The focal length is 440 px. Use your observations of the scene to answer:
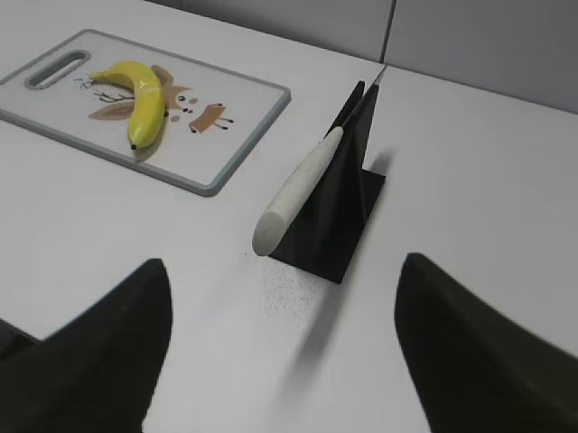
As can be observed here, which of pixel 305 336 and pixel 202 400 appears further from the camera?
pixel 305 336

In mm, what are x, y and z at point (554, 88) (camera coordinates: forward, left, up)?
(625, -368, 155)

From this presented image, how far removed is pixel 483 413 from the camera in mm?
79

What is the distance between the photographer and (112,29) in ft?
2.384

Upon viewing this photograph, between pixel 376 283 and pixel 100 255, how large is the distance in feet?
0.892

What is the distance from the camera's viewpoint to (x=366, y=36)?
0.693 meters

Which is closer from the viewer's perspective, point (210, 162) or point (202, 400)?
point (202, 400)

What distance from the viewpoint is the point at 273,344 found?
387 mm

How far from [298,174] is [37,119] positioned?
0.425 metres

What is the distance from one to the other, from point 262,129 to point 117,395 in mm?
502

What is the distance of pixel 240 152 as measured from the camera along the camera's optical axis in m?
0.538

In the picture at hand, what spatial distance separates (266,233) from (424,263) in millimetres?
183

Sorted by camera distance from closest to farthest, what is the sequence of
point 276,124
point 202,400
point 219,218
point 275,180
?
point 202,400
point 219,218
point 275,180
point 276,124

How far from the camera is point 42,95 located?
0.601 meters

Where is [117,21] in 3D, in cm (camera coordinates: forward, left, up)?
(74.5, 28.8, 29.8)

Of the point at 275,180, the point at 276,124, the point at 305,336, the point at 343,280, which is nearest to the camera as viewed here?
the point at 305,336

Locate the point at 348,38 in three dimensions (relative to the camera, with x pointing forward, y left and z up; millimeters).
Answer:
(708, -91, 257)

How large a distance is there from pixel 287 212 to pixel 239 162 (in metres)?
0.261

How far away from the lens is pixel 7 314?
39.5cm

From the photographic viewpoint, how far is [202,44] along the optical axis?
707mm

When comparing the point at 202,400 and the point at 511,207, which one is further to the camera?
the point at 511,207

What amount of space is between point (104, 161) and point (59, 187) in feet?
0.189

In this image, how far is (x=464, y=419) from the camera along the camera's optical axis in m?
0.085
